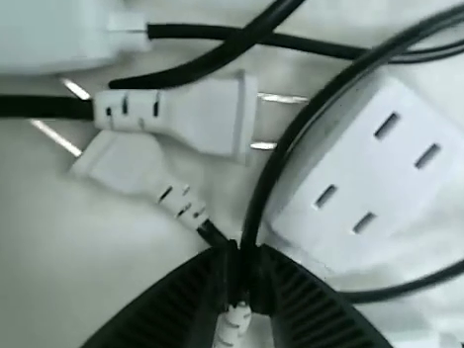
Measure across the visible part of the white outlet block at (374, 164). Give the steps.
True size ≈ 5.2 cm
Opposite edges: (291, 244), (434, 108)
Size in the image = √((434 − 291)² + (244 − 108)²) = 197 px
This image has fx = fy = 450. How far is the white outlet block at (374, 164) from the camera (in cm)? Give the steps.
Depth = focal length × true size ÷ size in the image = 450 × 5.2 ÷ 197 = 11.9 cm
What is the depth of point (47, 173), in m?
0.14
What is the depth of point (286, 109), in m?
0.12
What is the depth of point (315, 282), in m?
0.11
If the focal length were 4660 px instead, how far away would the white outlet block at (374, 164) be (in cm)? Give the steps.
Depth = focal length × true size ÷ size in the image = 4660 × 5.2 ÷ 197 = 123.0 cm
